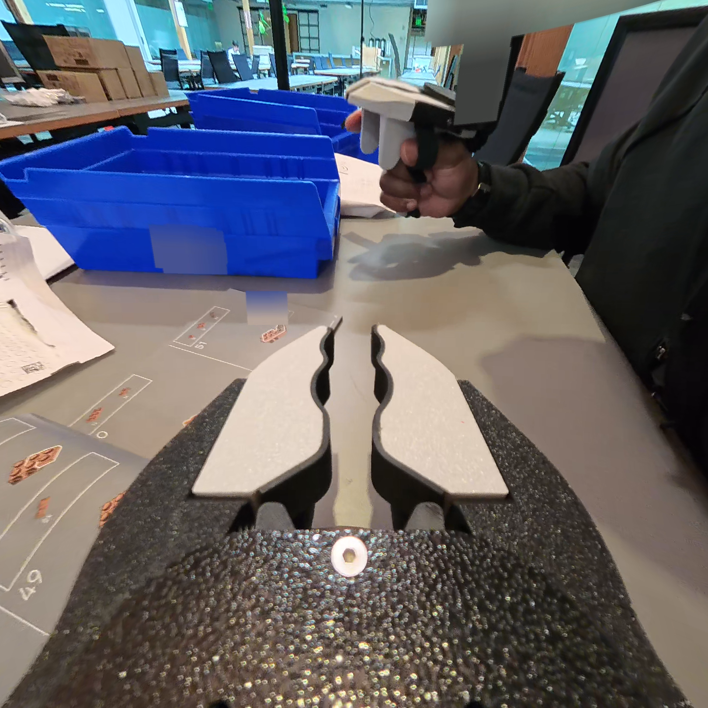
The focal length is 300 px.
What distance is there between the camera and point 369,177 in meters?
0.485

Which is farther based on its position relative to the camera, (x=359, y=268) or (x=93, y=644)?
(x=359, y=268)

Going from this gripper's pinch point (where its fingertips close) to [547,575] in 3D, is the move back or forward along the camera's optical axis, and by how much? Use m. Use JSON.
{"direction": "back", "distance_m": 0.093}

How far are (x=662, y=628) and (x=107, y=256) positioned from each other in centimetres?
50.1

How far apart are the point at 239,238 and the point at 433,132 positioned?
0.697ft

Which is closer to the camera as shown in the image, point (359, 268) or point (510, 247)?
point (359, 268)

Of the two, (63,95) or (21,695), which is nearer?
(21,695)

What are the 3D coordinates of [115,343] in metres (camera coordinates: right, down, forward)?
(-0.203, -0.009, 0.253)

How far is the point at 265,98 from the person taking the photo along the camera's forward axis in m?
0.696

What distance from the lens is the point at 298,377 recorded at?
0.310 ft

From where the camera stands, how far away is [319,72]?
194.12 inches

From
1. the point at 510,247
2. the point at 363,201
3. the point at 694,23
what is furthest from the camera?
the point at 694,23

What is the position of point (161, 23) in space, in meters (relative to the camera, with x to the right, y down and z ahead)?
(-3.170, -5.439, 4.887)

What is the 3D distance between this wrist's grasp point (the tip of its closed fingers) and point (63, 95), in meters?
2.576

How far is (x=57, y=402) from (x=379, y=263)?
32.6cm

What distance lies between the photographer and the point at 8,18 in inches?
157.69

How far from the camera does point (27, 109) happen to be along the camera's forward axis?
59.21 inches

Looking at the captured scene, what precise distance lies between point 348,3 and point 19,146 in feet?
20.100

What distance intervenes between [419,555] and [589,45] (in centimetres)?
536.2

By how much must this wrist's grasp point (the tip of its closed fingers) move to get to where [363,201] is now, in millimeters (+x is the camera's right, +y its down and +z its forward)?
(16, -223, 312)

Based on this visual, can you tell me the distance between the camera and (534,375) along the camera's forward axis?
0.807 feet

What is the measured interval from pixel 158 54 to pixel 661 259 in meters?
7.722

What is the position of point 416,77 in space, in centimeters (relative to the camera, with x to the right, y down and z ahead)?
(99.9, -441.0, 474.6)

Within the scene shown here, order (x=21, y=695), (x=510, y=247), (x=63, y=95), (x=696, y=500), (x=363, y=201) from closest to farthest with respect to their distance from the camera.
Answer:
(x=21, y=695), (x=696, y=500), (x=510, y=247), (x=363, y=201), (x=63, y=95)

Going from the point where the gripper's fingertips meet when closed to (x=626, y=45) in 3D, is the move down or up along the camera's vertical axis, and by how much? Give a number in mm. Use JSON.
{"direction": "up", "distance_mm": 624}

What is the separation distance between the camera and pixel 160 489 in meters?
0.063

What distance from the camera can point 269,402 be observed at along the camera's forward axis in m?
0.085
